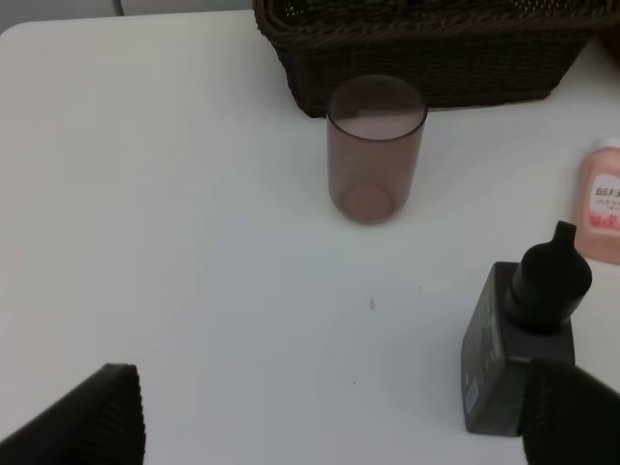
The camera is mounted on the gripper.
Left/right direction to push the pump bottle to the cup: left.
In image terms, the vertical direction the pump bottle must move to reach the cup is up.
